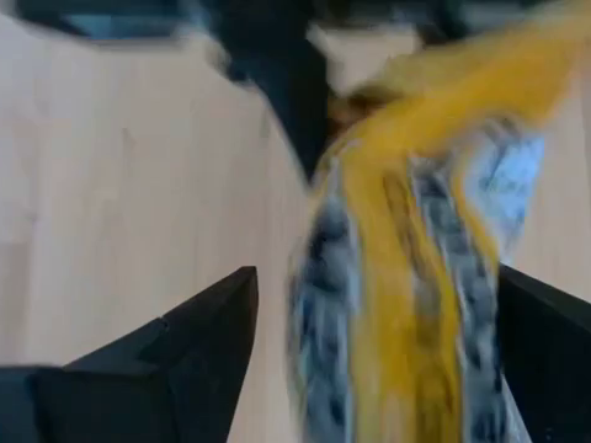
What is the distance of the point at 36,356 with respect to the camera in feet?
0.79

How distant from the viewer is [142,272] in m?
0.25

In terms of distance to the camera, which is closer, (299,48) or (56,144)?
(299,48)

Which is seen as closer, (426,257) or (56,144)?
(426,257)

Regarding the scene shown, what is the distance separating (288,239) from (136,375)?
0.20 metres

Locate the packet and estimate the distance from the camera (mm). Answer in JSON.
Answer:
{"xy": [413, 271], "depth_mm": 80}

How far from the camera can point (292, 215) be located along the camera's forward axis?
26.1 centimetres

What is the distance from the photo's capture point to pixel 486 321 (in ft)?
0.26

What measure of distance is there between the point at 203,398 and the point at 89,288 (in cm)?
20.2

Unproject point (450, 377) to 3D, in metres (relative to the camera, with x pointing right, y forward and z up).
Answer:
(0.030, 0.076, -0.031)

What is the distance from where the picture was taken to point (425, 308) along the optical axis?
7.9 centimetres

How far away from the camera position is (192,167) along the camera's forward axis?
26.3cm

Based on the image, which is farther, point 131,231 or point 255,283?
point 131,231

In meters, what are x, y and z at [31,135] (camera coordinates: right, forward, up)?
(-0.162, 0.261, 0.053)

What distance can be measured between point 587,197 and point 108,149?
0.33m

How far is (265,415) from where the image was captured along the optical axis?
0.787ft

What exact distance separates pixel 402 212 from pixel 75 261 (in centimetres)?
22.7

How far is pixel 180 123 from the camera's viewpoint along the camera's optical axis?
0.27m
